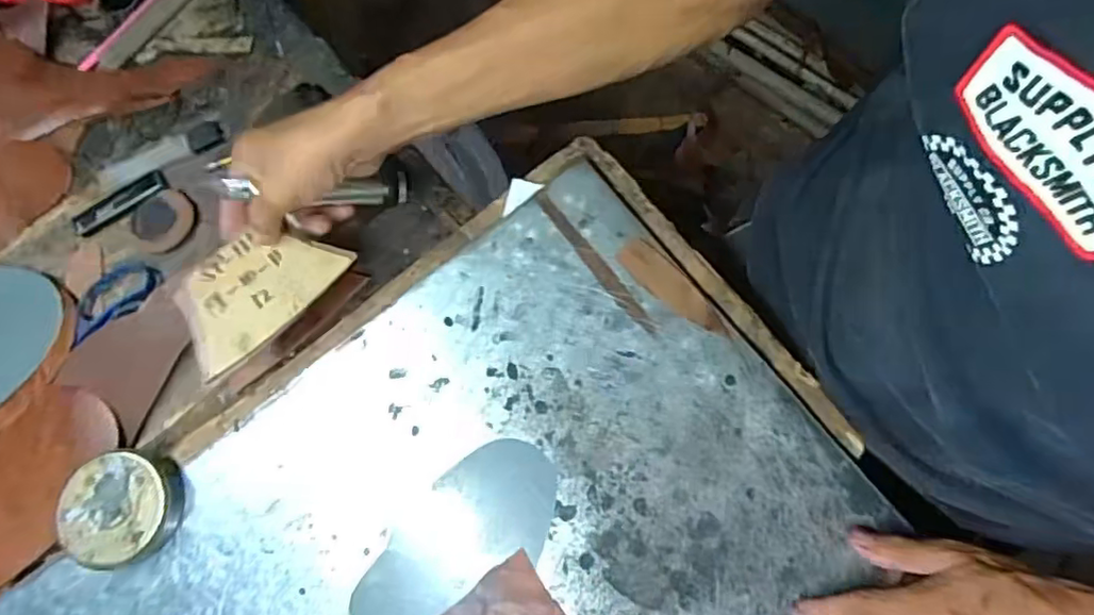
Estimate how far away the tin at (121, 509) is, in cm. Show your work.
Endpoints: (57, 509), (186, 509)
Real size ≈ 9.2 cm
Apparent size = 186 - 57 = 129 px
Focal length ≈ 640 px
Depth = focal length · real size / apparent size = 640 · 9.2 / 129 = 45.6 cm
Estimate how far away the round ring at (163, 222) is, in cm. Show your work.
Endpoints: (137, 245), (193, 202)
Real size ≈ 6.1 cm
Apparent size = √((193 - 137)² + (245 - 202)²) = 71 px
Depth = focal length · real size / apparent size = 640 · 6.1 / 71 = 55.0 cm
